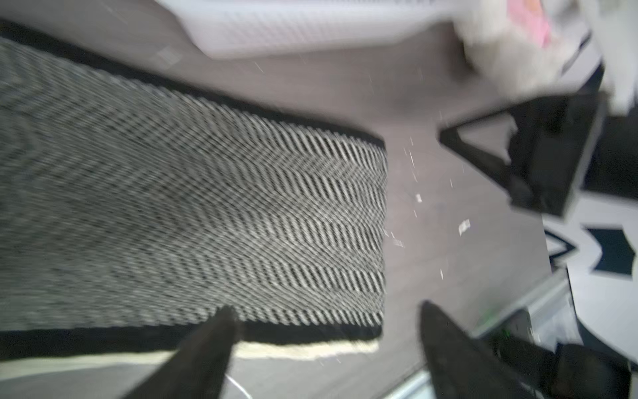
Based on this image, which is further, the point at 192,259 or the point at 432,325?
the point at 192,259

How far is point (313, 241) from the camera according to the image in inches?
9.99

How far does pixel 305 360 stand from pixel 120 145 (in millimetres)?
261

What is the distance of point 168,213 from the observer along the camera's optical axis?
0.647ft

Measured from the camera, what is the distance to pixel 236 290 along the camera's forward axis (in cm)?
21.5

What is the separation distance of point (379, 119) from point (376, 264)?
0.19m

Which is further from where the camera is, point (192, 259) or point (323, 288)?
point (323, 288)

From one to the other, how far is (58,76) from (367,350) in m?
0.39

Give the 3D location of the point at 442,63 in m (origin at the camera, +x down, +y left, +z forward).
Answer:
(-0.220, -0.216, 0.402)

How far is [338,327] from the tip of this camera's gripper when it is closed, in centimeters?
18.8

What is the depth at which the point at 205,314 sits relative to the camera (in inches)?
7.94

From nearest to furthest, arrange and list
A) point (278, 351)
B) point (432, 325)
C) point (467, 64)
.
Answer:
point (432, 325), point (278, 351), point (467, 64)

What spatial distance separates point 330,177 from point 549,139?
188 millimetres

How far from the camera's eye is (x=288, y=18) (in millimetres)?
159

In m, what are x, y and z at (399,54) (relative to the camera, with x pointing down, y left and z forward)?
(-0.206, -0.121, 0.353)

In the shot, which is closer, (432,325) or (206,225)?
(432,325)

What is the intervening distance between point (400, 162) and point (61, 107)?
356 millimetres

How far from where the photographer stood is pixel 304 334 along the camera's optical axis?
0.784 feet

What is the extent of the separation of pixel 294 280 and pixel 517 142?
8.68 inches

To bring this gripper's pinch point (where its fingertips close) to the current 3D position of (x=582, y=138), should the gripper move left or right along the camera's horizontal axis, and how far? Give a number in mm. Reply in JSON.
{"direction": "right", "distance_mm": 157}

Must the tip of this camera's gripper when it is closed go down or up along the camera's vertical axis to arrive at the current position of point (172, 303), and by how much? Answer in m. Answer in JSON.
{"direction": "down", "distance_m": 0.038}

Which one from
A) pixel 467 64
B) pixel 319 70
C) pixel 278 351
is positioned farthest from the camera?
pixel 467 64

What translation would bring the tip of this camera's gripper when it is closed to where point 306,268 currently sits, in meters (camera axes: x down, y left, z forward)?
(0.028, 0.018, 0.152)

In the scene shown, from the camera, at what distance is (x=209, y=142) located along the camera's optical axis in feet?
0.71

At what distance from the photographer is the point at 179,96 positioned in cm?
21.0

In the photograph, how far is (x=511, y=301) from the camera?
426 millimetres

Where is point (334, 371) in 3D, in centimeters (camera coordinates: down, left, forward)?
(18.9, -1.4, 25.2)
